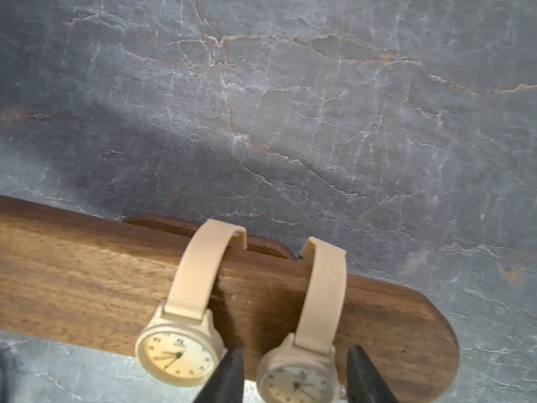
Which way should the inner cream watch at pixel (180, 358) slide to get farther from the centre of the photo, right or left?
left

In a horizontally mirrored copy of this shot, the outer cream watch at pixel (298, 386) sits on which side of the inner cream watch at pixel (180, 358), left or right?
left

